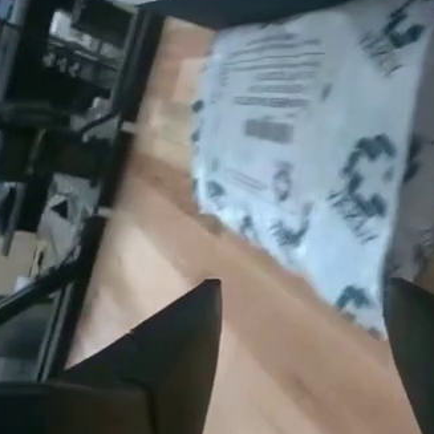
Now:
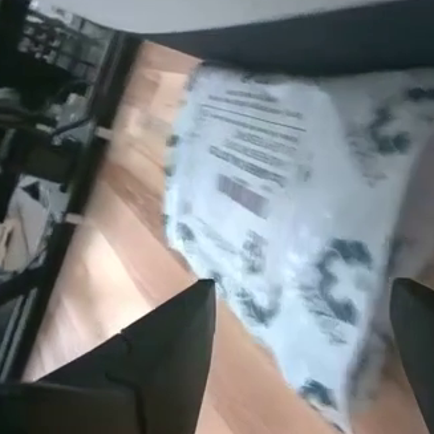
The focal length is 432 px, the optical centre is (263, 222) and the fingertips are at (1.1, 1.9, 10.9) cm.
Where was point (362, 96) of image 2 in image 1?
[377, 7]
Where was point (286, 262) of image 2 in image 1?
[313, 177]
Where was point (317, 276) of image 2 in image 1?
[345, 181]
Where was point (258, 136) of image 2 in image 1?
[279, 71]
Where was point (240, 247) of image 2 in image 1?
[269, 180]
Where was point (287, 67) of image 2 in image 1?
[302, 9]
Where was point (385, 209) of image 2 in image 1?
[405, 94]
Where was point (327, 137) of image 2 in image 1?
[345, 50]
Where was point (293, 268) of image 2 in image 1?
[321, 181]
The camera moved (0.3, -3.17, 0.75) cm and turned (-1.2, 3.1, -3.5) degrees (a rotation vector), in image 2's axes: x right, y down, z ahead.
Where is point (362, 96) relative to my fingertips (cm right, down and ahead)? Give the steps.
Match in image 1: (377, 7)
Lens distortion: small
Without the rotation = (377, 7) rotated by (1.2, -3.1, 3.5) degrees = (366, 5)
Disparity in y = 5 − 96 = -91 px
Pixels from centre = 5 − 222 = -217 px
Depth = (focal length × move down − pixels from centre × move ahead) ÷ disparity = (432 × (-3.17) − (-217) × 0.75) ÷ (-91) = (-1369.44 − (-162.75)) ÷ (-91) = -1206.69 ÷ (-91) = 13.3 cm
Right of the camera = (x − centre x) × depth ÷ focal length = (362 − 263) × 13.3 ÷ 432 = 3.0 cm
Down from the camera = (y − centre y) × depth ÷ focal length = (96 − 222) × 13.3 ÷ 432 = -3.9 cm
Offset = (right, down, depth) − fingertips = (3.0, -3.9, 13.3) − (1.1, 1.9, 10.9) = (1.9, -5.8, 2.4) cm
Between the fingers? no
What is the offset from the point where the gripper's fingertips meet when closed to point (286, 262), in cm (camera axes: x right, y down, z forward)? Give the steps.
Match in image 1: (313, 177)
Lens distortion: small
Without the rotation = (313, 177) rotated by (1.2, -3.1, 3.5) degrees = (292, 171)
Disparity in y = 171 − 262 = -91 px
Pixels from centre = 171 − 222 = -51 px
Depth = (focal length × move down − pixels from centre × move ahead) ÷ disparity = (432 × (-3.17) − (-51) × 0.75) ÷ (-91) = (-1369.44 − (-38.25)) ÷ (-91) = -1331.19 ÷ (-91) = 14.6 cm
Right of the camera = (x − centre x) × depth ÷ focal length = (286 − 263) × 14.6 ÷ 432 = 0.8 cm
Down from the camera = (y − centre y) × depth ÷ focal length = (262 − 222) × 14.6 ÷ 432 = 1.4 cm
Offset = (right, down, depth) − fingertips = (0.8, 1.4, 14.6) − (1.1, 1.9, 10.9) = (-0.3, -0.5, 3.7) cm
Between the fingers? no
